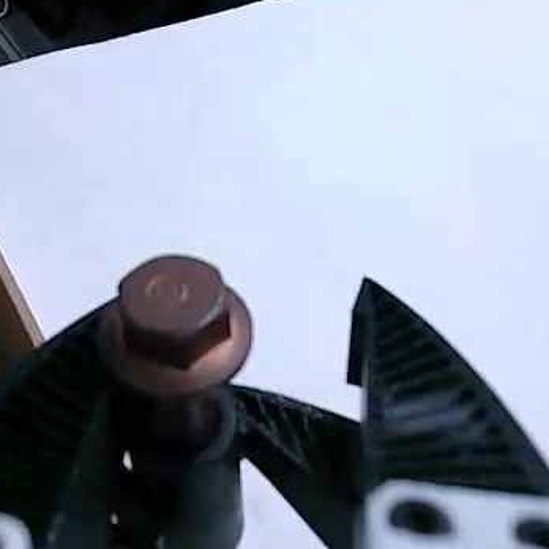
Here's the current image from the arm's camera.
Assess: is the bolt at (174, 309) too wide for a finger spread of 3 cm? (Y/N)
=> N
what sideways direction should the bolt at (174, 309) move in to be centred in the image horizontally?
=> right
